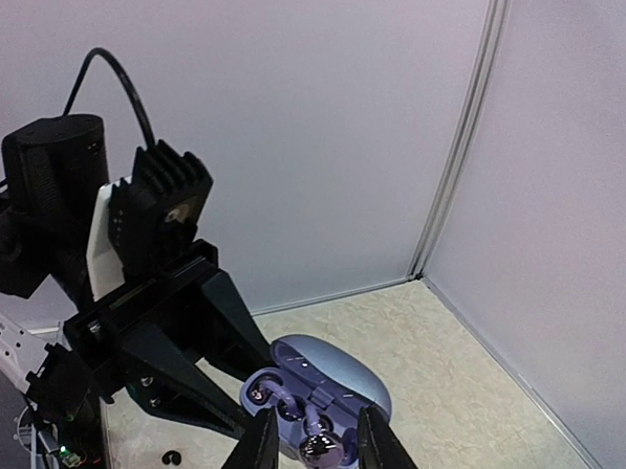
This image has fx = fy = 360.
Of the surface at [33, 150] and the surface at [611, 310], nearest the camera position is the surface at [33, 150].
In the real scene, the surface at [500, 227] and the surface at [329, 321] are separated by 391 mm, point to point.
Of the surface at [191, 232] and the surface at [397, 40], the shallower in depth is the surface at [191, 232].
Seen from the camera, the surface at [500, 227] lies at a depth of 653 mm.
